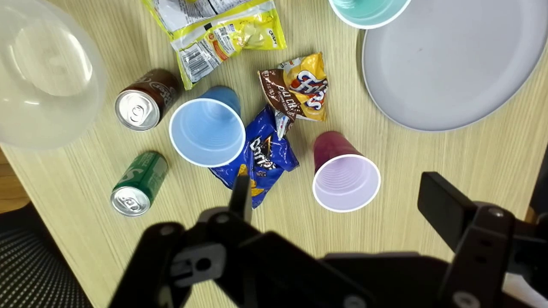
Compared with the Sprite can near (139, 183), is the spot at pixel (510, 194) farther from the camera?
Yes
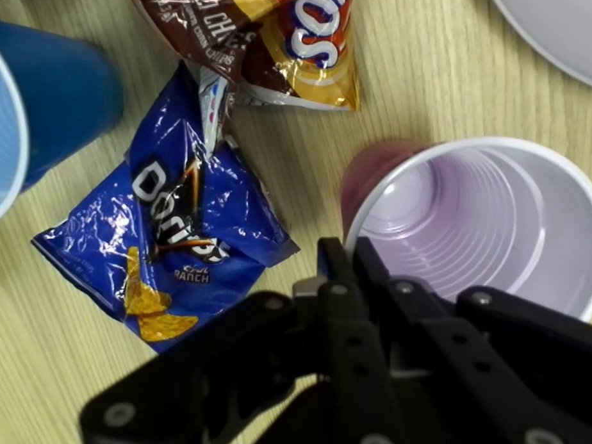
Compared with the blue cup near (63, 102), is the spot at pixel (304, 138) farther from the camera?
Yes
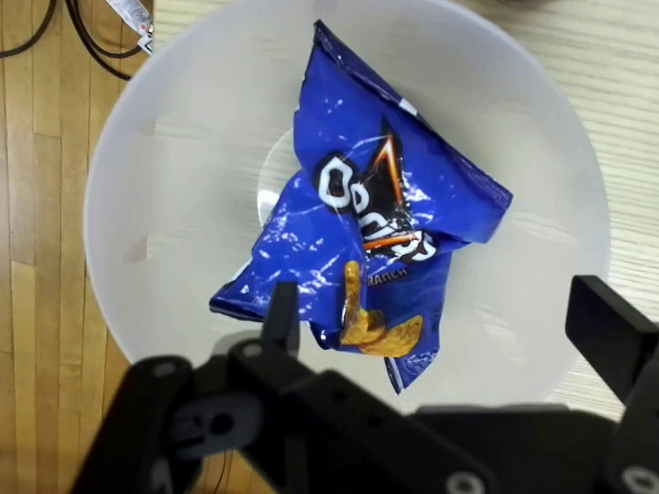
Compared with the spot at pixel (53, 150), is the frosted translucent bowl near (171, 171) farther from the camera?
No
